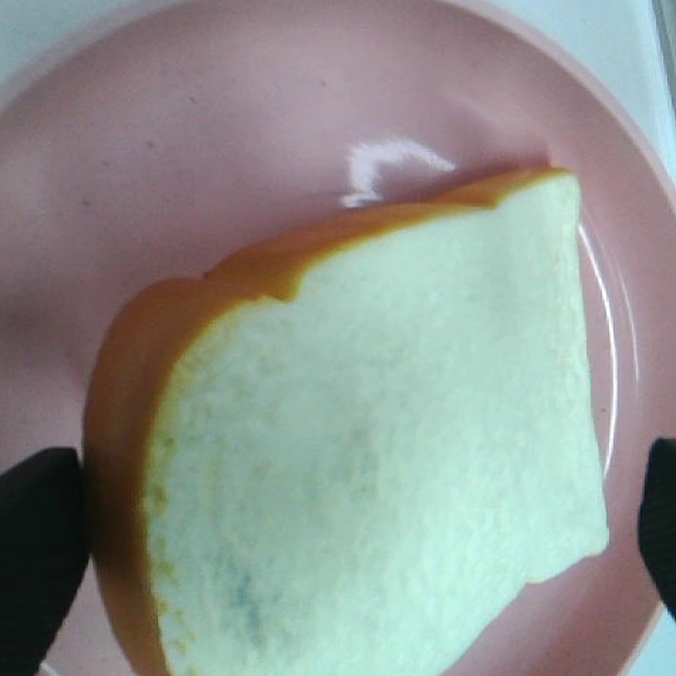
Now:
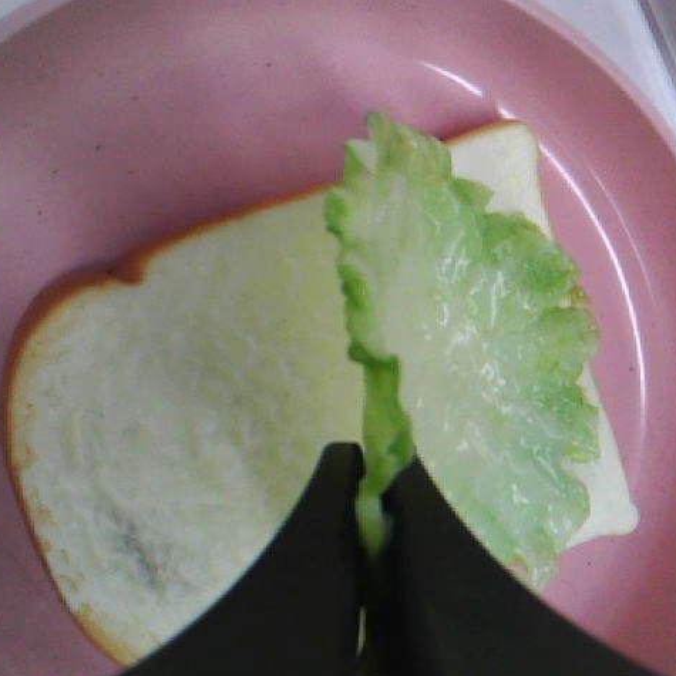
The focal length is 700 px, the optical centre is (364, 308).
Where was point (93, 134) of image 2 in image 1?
[148, 132]
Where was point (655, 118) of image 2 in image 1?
[671, 191]
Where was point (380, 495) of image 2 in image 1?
on the gripper
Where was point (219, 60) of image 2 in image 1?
[279, 74]
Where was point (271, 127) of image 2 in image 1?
[315, 144]
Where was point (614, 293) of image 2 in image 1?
[601, 340]
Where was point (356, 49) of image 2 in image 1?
[409, 81]
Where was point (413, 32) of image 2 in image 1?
[466, 74]
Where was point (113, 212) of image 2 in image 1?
[154, 209]
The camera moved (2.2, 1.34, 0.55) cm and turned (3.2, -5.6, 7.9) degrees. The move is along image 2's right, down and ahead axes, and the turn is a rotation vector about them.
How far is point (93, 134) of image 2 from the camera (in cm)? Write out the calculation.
Same point in image 1: (148, 132)
Lens distortion: small
With the camera's turn undone = (148, 132) rotated by (-3.2, 5.6, -7.9) degrees = (204, 202)
Parallax in x = 204 − 93 = 111 px
Pixels from centre = 204 − 364 = -160 px
Depth = (focal length × move right − pixels from centre × move ahead) ÷ parallax = (700 × 2.2 − (-160) × 0.55) ÷ 111 = (1540 − (-88)) ÷ 111 = 1628 ÷ 111 = 14.7 cm
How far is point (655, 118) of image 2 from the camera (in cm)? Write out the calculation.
Same point in image 1: (671, 191)
Lens distortion: small
With the camera's turn undone = (671, 191) rotated by (-3.2, 5.6, -7.9) degrees = (735, 179)
Parallax in x = 735 − 655 = 80 px
Pixels from centre = 735 − 364 = 371 px
Depth = (focal length × move right − pixels from centre × move ahead) ÷ parallax = (700 × 2.2 − 371 × 0.55) ÷ 80 = (1540 − 204.05) ÷ 80 = 1335.95 ÷ 80 = 16.7 cm
